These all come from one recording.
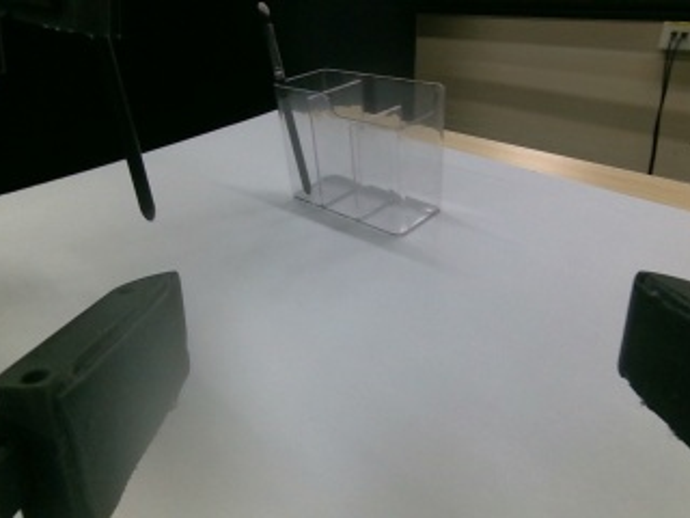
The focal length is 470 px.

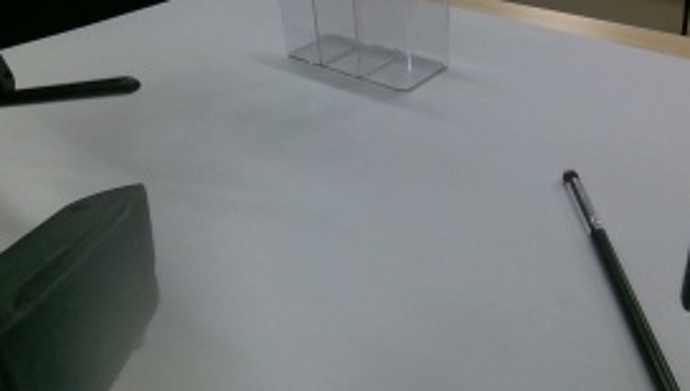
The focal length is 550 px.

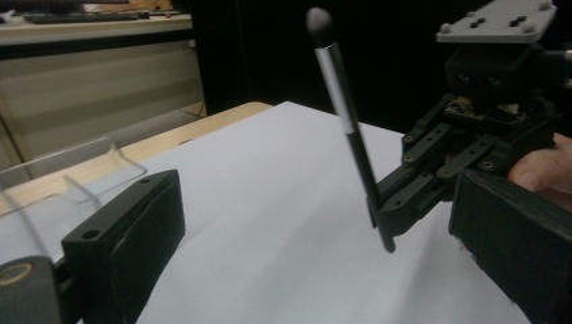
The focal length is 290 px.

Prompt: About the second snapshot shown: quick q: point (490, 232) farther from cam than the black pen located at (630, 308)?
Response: yes

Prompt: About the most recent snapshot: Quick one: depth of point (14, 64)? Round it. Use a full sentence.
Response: The range from the camera to point (14, 64) is 109 cm.

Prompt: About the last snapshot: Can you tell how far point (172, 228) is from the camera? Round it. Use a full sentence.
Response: The image puts point (172, 228) at a depth of 8 cm.

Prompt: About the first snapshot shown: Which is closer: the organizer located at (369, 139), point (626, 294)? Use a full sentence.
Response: In the comparison between the organizer located at (369, 139) and point (626, 294), the closer to the camera is point (626, 294).

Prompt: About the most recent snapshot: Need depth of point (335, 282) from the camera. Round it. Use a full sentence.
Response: The estimated depth of point (335, 282) from the camera is 26 cm.

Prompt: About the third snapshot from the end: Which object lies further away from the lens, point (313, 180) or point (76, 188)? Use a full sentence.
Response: When point (313, 180) and point (76, 188) are compared by camera distance, the farther is point (76, 188).

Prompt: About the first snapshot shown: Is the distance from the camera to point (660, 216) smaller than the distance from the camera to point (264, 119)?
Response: yes

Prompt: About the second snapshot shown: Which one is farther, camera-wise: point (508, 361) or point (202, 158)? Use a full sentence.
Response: Of point (508, 361) and point (202, 158), the one with the larger depth is point (202, 158).

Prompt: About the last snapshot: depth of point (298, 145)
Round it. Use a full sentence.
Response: Point (298, 145) appears at a camera distance of 49 cm.

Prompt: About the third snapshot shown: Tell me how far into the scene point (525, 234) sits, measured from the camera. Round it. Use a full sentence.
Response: Point (525, 234) lies at roughly 7 cm from the camera.

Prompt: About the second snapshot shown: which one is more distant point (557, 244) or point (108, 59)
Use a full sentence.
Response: Looking at point (557, 244) and point (108, 59), the one further back is point (108, 59).

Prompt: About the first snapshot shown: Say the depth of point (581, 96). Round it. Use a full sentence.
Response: Point (581, 96) has a depth from the camera of 136 cm.

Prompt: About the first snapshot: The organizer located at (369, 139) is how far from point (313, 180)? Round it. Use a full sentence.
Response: The vector from point (313, 180) to the organizer located at (369, 139) has a length of 8 cm.

